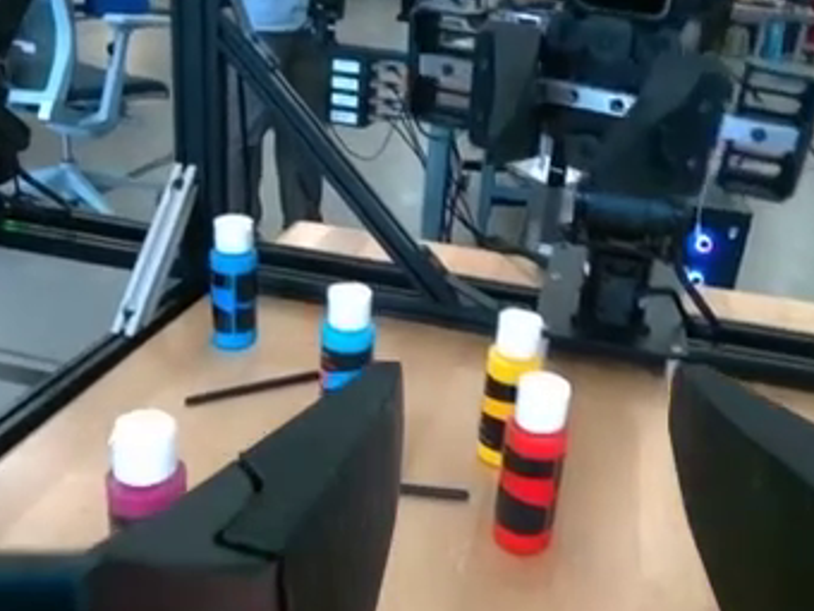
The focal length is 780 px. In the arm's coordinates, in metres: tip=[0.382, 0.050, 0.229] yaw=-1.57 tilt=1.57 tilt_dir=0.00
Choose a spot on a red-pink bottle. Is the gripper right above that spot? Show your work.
Red-pink bottle: at (144, 485)
Spot straight below the gripper: below the picture
Error right in the picture: about -0.137 m
Error up in the picture: about 0.181 m
Picture right, in the arm's axes = (cos(yaw), sin(yaw)) = (cos(-1.57), sin(-1.57)) = (0.001, -1.000)
Picture up, in the arm's axes = (-sin(yaw), cos(yaw)) = (1.000, 0.001)
Move = error right * picture right + error up * picture up = -0.137 * (0.001, -1.000) + 0.181 * (1.000, 0.001) = (0.181, 0.137) m
Goal = tip + move = (0.382, 0.050) + (0.181, 0.137) = (0.563, 0.187) m
Length of the move = sqrt(0.181^2 + 0.137^2) = 0.227 m
Lined up (within 0.02 m)? 0.227 >= 0.02, so no
